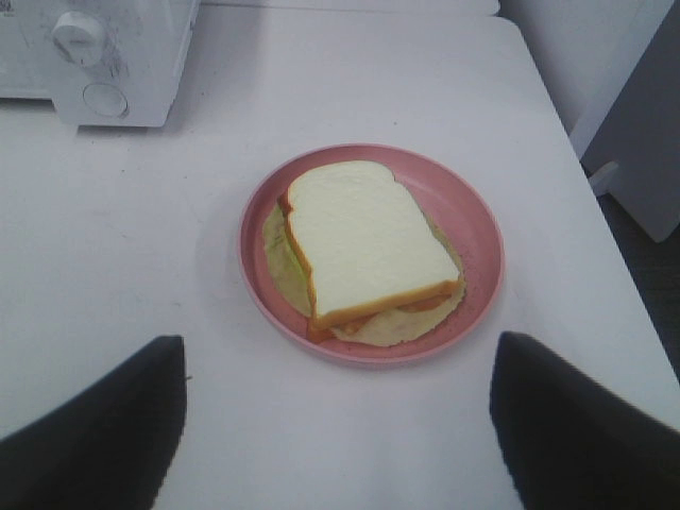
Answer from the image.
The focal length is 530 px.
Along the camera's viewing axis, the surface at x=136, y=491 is 0.093 m out.
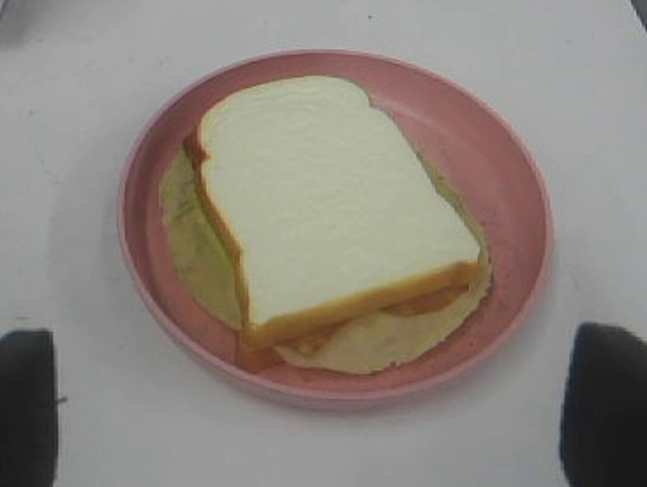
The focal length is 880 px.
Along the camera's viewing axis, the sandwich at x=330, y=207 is 0.392 m out.
